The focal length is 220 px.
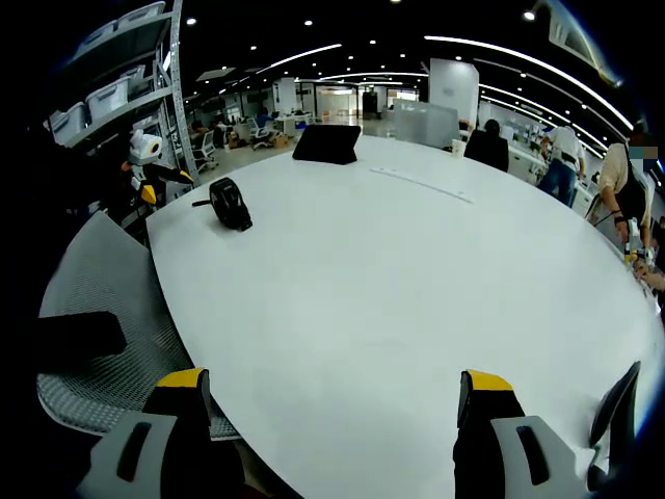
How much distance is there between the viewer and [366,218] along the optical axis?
14.22 inches

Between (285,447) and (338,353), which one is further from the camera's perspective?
(338,353)

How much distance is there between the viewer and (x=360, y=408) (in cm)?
15.2

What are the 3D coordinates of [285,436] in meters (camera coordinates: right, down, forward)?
(-0.040, 0.139, 0.134)

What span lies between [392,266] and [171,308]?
301 millimetres

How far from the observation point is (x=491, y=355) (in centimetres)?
17.0

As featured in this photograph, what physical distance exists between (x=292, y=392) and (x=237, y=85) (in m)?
6.89

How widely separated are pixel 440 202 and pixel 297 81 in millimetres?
6594

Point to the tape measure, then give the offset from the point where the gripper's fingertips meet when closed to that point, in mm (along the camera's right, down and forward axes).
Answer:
(230, 201), offset (-193, -173, 227)

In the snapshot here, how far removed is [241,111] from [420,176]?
6.30 m

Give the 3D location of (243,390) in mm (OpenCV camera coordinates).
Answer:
(-83, 115, 163)

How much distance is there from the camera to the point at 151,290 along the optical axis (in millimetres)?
280

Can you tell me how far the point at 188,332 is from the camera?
0.681 ft

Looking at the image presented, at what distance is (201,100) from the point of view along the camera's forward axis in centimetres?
381.2

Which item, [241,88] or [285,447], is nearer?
[285,447]

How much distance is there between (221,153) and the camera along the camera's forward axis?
13.295ft

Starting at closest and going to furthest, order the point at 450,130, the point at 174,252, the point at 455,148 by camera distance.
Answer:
the point at 174,252
the point at 455,148
the point at 450,130

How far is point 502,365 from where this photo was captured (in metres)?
0.16
